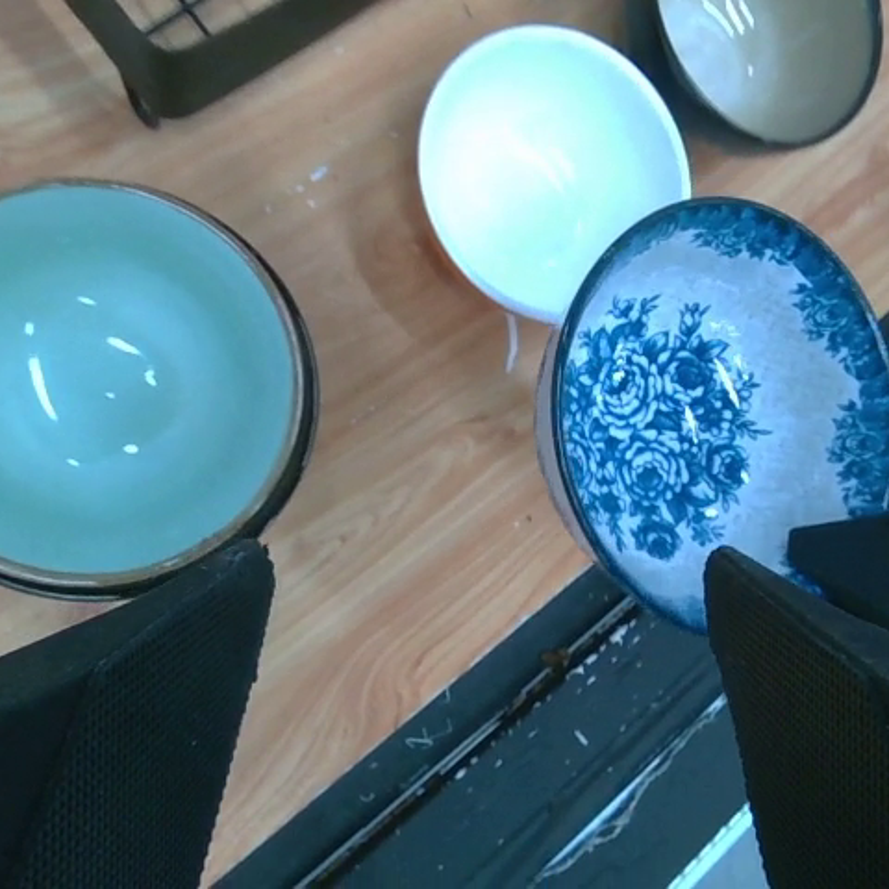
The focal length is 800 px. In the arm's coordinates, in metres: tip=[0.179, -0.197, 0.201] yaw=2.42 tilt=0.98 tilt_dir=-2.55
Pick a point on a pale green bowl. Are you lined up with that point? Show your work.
Pale green bowl: at (84, 365)
Where the gripper would land if it went straight down: (321, 522)
Gap right in the picture ≈ -0.087 m
Gap up in the picture ≈ 0.052 m
Picture right, in the arm's axes = (cos(yaw), sin(yaw)) = (cos(2.42), sin(2.42)) = (-0.751, 0.661)
Picture up, in the arm's axes = (-sin(yaw), cos(yaw)) = (-0.661, -0.751)
Move = gap right × picture right + gap up × picture up = -0.087 × (-0.751, 0.661) + 0.052 × (-0.661, -0.751) = (0.031, -0.097) m
New position = tip + move = (0.179, -0.197) + (0.031, -0.097) = (0.210, -0.294) m
Distance to move = √(0.031² + (-0.097)²) = 0.102 m
Lined up (within 0.02 m)? 0.102 ≥ 0.02, so no
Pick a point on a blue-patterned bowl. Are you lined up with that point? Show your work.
Blue-patterned bowl: at (721, 375)
Where the gripper would land if it went straight down: (321, 522)
Gap right in the picture ≈ 0.108 m
Gap up in the picture ≈ 0.053 m
Picture right, in the arm's axes = (cos(yaw), sin(yaw)) = (cos(2.42), sin(2.42)) = (-0.751, 0.661)
Picture up, in the arm's axes = (-sin(yaw), cos(yaw)) = (-0.661, -0.751)
Move = gap right × picture right + gap up × picture up = 0.108 × (-0.751, 0.661) + 0.053 × (-0.661, -0.751) = (-0.116, 0.032) m
New position = tip + move = (0.179, -0.197) + (-0.116, 0.032) = (0.063, -0.165) m
Distance to move = √((-0.116)² + 0.032²) = 0.120 m
Lined up (within 0.02 m)? 0.120 ≥ 0.02, so no
